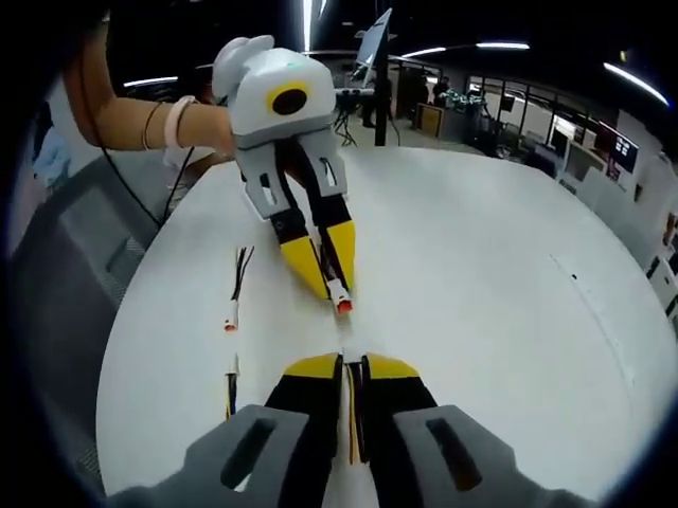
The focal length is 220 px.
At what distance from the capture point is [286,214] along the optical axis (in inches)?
5.88

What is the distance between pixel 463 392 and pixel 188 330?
0.718 feet

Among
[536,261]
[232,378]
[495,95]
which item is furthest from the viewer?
[495,95]

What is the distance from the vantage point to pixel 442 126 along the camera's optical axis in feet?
11.65

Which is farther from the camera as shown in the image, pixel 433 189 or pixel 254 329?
pixel 433 189

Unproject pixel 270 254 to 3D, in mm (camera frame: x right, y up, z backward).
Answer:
(-77, 3, -218)

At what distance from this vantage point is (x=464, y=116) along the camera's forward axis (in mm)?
3416

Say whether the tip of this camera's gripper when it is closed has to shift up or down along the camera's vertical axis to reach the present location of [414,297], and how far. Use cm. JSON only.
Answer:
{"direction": "up", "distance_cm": 2.1}

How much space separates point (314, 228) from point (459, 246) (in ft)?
0.55

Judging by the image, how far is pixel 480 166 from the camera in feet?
1.58

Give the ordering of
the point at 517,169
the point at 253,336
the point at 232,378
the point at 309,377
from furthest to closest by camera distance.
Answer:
the point at 517,169, the point at 253,336, the point at 232,378, the point at 309,377

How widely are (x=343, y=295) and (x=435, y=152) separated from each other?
0.54m

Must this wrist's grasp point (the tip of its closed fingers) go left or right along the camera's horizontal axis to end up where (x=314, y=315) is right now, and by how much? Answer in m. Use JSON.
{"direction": "left", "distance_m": 0.036}

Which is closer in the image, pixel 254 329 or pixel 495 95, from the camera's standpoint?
pixel 254 329

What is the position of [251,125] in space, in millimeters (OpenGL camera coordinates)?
(-63, 87, -120)

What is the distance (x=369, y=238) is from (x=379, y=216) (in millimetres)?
48

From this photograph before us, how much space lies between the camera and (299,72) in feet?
0.32

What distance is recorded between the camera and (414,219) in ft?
0.88

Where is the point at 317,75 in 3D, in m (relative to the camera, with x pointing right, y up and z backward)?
(-0.018, 0.111, -0.103)

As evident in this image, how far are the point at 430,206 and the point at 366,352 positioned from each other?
229mm

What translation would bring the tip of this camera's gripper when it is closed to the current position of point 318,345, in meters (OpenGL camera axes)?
(-0.031, -0.007, -0.021)

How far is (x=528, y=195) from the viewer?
1.244ft

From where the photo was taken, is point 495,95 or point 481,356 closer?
point 481,356

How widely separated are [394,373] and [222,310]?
0.15m

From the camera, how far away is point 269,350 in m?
0.14

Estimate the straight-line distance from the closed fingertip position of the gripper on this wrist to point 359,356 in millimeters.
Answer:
20

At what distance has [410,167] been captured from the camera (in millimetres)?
413
